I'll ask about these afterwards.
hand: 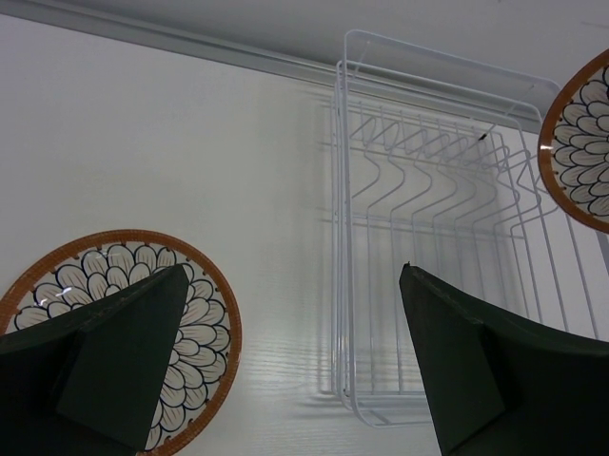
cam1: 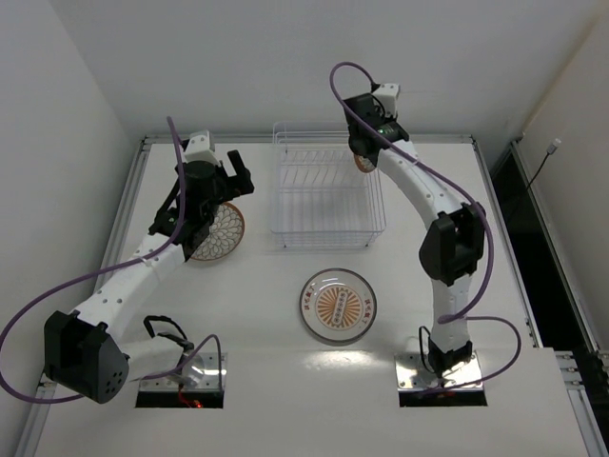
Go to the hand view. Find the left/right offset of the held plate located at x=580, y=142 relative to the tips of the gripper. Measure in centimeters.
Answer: 28.1 cm right
